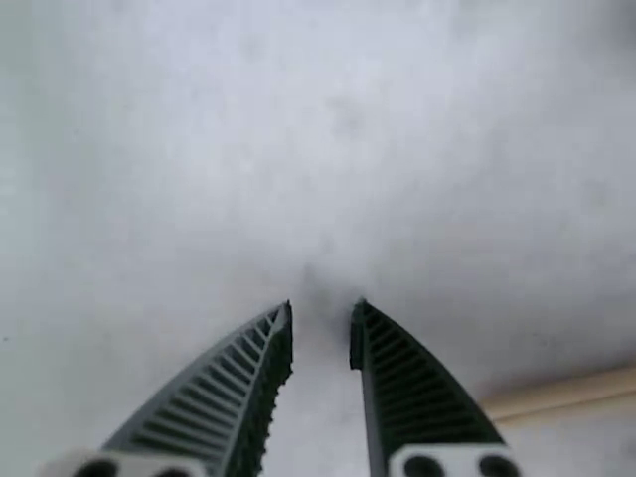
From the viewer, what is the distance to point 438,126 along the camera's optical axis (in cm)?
13.0

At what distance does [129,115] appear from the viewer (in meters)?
0.140

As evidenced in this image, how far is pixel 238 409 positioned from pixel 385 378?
3.5 centimetres

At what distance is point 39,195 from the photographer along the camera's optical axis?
0.482ft

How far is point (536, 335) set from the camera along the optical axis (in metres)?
0.137

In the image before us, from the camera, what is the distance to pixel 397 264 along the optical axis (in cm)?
13.9

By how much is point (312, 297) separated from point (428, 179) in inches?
2.02

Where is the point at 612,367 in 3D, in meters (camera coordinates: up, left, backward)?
(-0.039, -0.089, -0.136)

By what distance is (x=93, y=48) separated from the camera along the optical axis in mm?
138

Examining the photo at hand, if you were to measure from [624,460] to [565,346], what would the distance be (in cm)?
4.1

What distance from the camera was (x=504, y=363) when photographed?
0.459ft

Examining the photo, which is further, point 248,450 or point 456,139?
point 456,139

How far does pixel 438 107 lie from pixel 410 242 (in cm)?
4.0

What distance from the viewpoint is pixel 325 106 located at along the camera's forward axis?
0.133 m

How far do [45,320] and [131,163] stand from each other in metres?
0.064

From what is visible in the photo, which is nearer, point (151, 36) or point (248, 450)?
point (248, 450)

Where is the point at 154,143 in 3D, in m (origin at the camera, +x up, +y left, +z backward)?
(0.029, 0.050, -0.139)

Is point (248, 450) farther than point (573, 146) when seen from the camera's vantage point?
No

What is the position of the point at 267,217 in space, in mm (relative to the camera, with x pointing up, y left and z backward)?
(7, 15, -139)

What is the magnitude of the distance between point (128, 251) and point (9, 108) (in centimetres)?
5.8

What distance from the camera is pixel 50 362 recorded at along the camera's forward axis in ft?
0.515
